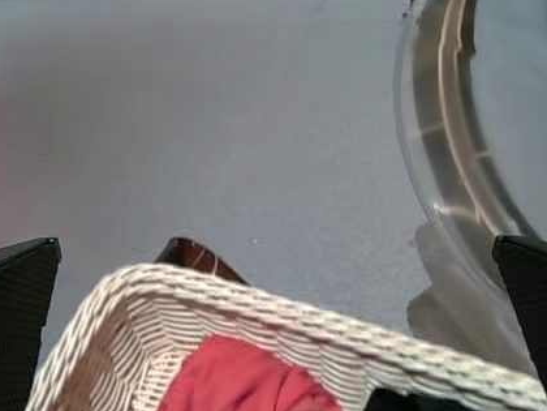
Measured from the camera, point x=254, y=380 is 0.261 m away.
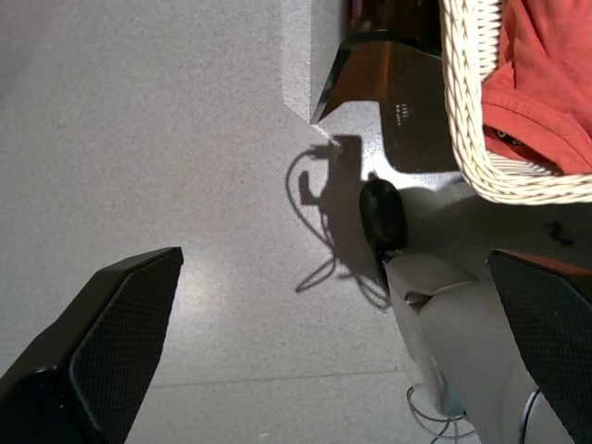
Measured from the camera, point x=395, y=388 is 0.560 m away.
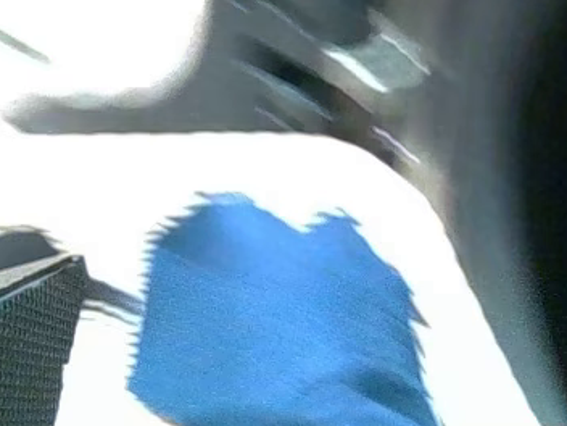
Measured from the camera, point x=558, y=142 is 0.195 m away.
